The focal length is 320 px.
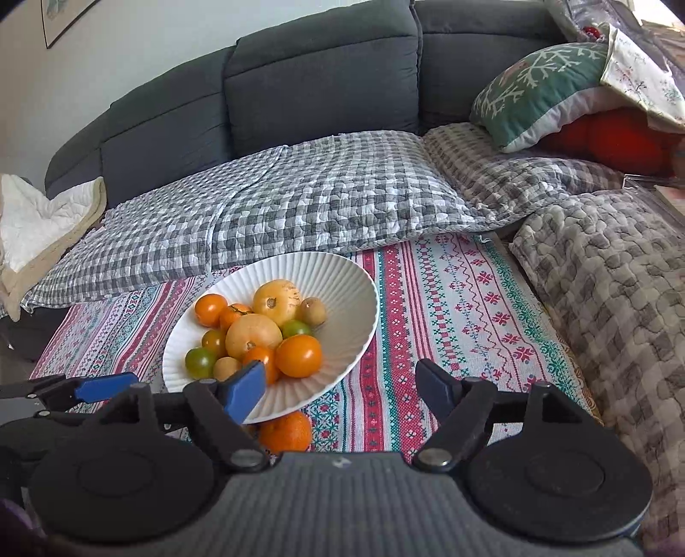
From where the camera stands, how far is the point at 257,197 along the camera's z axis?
1.616ft

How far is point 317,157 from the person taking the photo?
664 millimetres

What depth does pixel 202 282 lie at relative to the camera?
17.11 inches

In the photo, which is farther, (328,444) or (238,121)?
(238,121)

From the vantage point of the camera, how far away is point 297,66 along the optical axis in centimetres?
72.2

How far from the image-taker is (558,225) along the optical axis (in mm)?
269

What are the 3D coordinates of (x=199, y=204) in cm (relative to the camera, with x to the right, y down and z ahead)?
(-25.4, -15.6, 52.1)

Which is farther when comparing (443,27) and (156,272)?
(443,27)

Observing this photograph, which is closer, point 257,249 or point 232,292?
point 232,292

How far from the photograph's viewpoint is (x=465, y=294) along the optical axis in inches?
11.91

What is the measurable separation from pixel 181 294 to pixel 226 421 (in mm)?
419

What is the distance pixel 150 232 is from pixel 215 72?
27.28 inches

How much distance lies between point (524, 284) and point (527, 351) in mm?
96

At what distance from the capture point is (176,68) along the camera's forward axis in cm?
83.8

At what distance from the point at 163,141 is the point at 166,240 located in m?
0.661

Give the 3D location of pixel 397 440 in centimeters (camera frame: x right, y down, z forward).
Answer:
(4.1, 10.6, 20.7)

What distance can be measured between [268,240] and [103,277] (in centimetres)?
36.4

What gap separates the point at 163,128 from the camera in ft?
2.816

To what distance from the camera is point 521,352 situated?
0.220 meters

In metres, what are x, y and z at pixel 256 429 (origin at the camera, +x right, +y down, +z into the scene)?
(-0.067, 0.111, 0.233)

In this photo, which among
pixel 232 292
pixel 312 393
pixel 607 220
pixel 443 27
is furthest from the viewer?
pixel 443 27

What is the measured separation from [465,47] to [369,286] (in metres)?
0.795

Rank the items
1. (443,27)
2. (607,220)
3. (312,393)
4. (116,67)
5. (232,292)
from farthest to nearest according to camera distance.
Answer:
(116,67) → (443,27) → (232,292) → (607,220) → (312,393)
